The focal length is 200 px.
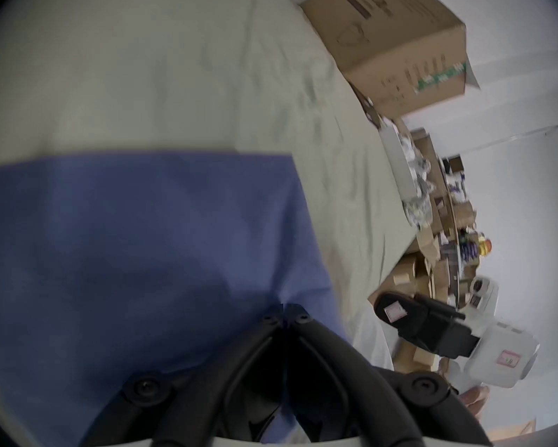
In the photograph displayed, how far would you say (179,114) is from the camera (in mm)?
125

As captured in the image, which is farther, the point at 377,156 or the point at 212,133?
the point at 377,156

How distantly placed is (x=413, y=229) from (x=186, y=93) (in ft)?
2.622

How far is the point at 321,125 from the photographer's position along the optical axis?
27.8cm

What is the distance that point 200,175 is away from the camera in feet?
0.402

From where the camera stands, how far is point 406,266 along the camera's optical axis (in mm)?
1000

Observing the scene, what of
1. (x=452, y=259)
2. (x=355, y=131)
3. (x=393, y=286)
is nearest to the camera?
(x=355, y=131)

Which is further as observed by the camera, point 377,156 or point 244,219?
point 377,156

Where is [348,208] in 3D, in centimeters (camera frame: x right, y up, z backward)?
(10.0, 2.2, -27.5)

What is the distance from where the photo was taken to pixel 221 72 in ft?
0.527

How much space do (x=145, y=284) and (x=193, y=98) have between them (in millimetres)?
142

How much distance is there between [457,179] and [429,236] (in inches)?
63.37

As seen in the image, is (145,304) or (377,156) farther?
(377,156)

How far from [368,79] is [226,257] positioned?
0.765 meters

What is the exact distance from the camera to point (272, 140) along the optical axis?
0.191 meters

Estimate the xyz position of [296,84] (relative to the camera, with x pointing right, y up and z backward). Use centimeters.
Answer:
(2.6, 21.4, -25.9)

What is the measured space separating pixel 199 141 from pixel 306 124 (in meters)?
0.163

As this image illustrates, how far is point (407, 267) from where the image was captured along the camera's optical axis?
991mm

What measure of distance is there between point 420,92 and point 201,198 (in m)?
0.971

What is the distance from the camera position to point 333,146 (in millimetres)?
289

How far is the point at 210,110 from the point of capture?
145mm

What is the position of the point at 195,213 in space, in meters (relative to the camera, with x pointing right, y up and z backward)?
(-0.051, 0.006, -0.115)

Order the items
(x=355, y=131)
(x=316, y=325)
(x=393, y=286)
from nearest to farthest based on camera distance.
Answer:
(x=316, y=325) < (x=355, y=131) < (x=393, y=286)
